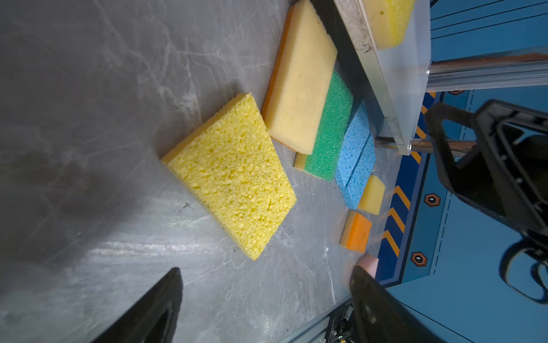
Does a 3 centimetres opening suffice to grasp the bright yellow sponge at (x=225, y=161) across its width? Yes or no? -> No
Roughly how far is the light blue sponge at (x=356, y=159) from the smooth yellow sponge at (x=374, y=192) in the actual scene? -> 12.2 centimetres
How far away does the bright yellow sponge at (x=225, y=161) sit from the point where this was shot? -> 14.1 centimetres
